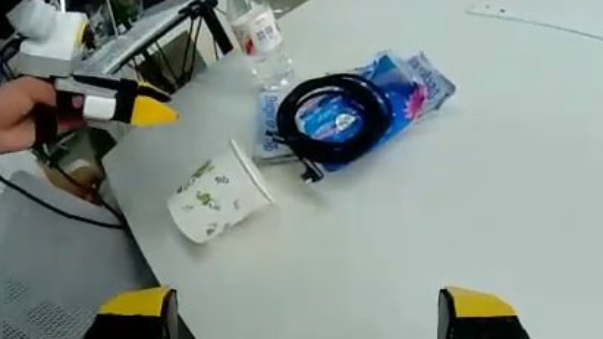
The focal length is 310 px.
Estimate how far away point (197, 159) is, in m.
0.38
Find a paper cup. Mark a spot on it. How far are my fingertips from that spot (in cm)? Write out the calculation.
Where the fingertips would meet: at (323, 280), depth ≈ 12.8 cm
Paper cup: at (223, 191), depth ≈ 24.4 cm
Ahead = object depth - fingertip depth = 24.4 - 12.8 = 11.6 cm
Right of the fingertips ≈ -7.1 cm
Down from the fingertips ≈ -2.5 cm
Total distance = √(ahead² + right² + down²) = √(11.6² + (-7.1)² + (-2.5)²) = 13.8 cm
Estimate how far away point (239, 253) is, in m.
0.25
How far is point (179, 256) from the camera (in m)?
0.27
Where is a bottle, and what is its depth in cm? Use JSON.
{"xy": [250, 15], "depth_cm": 36.6}
